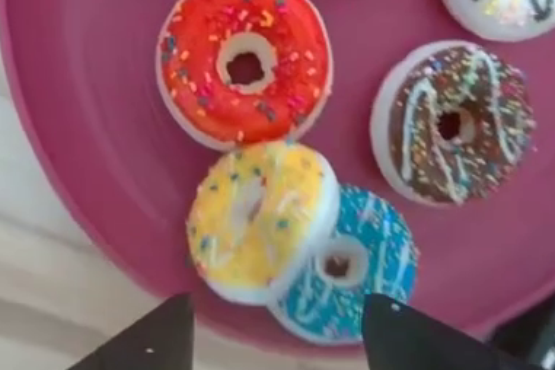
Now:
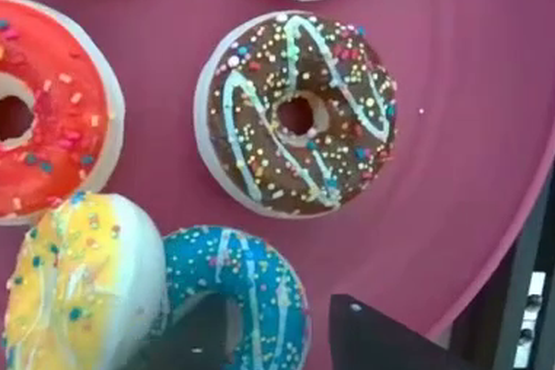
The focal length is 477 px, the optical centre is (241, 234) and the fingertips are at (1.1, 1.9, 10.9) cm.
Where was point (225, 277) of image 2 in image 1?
[365, 229]
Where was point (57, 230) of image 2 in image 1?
[270, 162]
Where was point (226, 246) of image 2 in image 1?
[372, 206]
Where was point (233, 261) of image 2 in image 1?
[376, 218]
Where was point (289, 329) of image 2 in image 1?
[404, 279]
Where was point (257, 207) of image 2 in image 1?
[399, 185]
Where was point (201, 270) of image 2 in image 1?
[349, 218]
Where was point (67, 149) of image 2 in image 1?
[291, 107]
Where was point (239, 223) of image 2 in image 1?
[381, 193]
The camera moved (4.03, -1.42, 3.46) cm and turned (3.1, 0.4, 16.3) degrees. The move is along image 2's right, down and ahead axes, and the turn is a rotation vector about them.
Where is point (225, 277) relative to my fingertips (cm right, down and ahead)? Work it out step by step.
Same point in image 1: (365, 229)
Lens distortion: small
With the camera's turn undone = (365, 229) rotated by (-3.1, -0.4, -16.3) degrees = (359, 220)
Shift in x = 359 - 225 = 134 px
Pixels from centre = 359 - 241 = 118 px
Depth = (focal length * move right - pixels from centre * move ahead) / shift = (477 * 4.03 - 118 * 3.46) / 134 = (1922.31 - 408.28) / 134 = 1514.03 / 134 = 11.3 cm
Right of the camera = (x - centre x) * depth / focal length = (225 - 241) * 11.3 / 477 = -0.4 cm
Down from the camera = (y - centre y) * depth / focal length = (277 - 234) * 11.3 / 477 = 1.0 cm
Offset = (right, down, depth) - fingertips = (-0.4, 1.0, 11.3) - (1.1, 1.9, 10.9) = (-1.5, -0.9, 0.4) cm
Would closing now pinch that exact spot? maybe
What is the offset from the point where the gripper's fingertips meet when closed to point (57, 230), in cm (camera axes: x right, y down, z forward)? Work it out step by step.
Same point in image 1: (270, 162)
Lens distortion: small
With the camera's turn undone = (270, 162) rotated by (-3.1, -0.4, -16.3) degrees = (249, 183)
Shift in x = 249 - 57 = 192 px
Pixels from centre = 249 - 241 = 8 px
Depth = (focal length * move right - pixels from centre * move ahead) / shift = (477 * 4.03 - 8 * 3.46) / 192 = (1922.31 - 27.68) / 192 = 1894.63 / 192 = 9.9 cm
Right of the camera = (x - centre x) * depth / focal length = (57 - 241) * 9.9 / 477 = -3.8 cm
Down from the camera = (y - centre y) * depth / focal length = (230 - 234) * 9.9 / 477 = -0.1 cm
Offset = (right, down, depth) - fingertips = (-3.8, -0.1, 9.9) - (1.1, 1.9, 10.9) = (-4.9, -2.0, -1.0) cm
Would closing now pinch that exact spot? no
